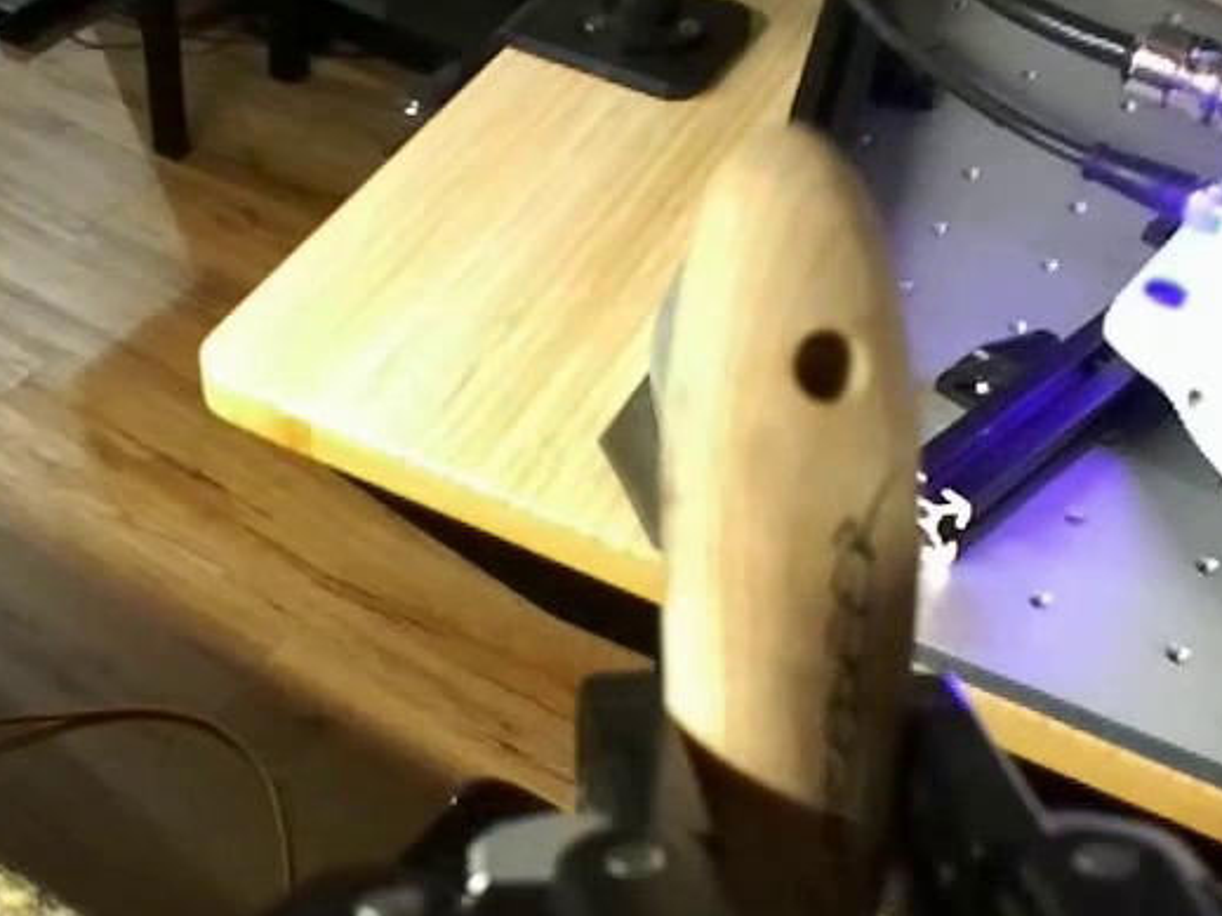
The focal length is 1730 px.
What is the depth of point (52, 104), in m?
2.203
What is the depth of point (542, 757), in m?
1.577
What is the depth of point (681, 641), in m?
0.152
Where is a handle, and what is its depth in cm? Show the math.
Position in the image: (792, 538)
Opposite edges: (664, 599), (911, 597)
Size in the image = √((911 − 664)² + (599 − 597)²) = 247 px
Real size ≈ 2.1 cm
Depth = focal length × real size ÷ size in the image = 1730 × 2.1 ÷ 247 = 14.7 cm
